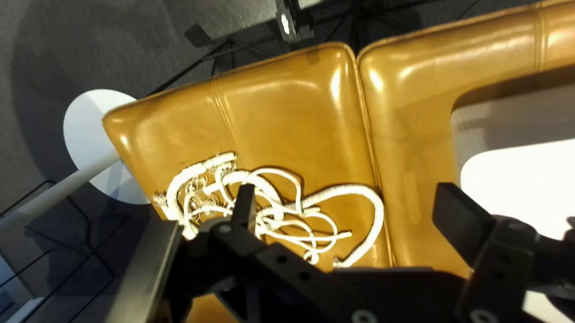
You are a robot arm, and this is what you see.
State how much farther from the camera point (115, 220) is than point (292, 211).
Answer:
about 1159 mm
State how much farther from the camera point (95, 210) is than point (357, 158).
Answer:
about 1236 mm
State how much farther from the camera point (400, 160) is than point (493, 233).
Answer:
about 385 mm
How far is point (497, 94) from where the picture was taken?
Answer:
about 437 mm
Compute the norm of the vector from point (400, 160) to point (497, 94).
Answer:
about 152 mm
How much is the distance from point (115, 220) to point (493, 233)?
Answer:
about 1931 mm
